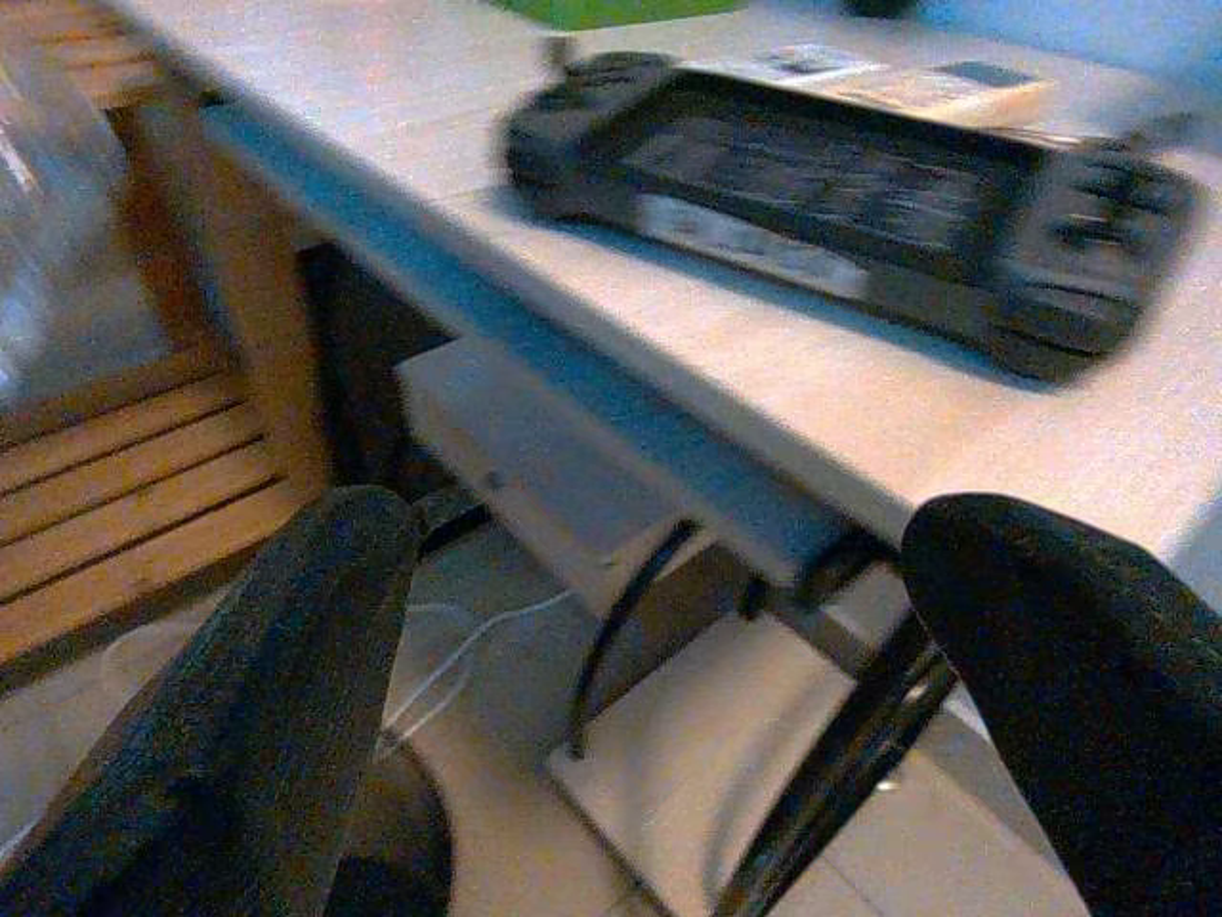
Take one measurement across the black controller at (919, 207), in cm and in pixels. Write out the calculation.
Actual size ≈ 21.4 cm
Endpoints: (554, 85), (1153, 286)
Apparent size = √((1153 − 554)² + (286 − 85)²) = 632 px
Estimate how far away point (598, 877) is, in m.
0.785
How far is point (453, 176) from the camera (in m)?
0.319
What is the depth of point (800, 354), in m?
0.238
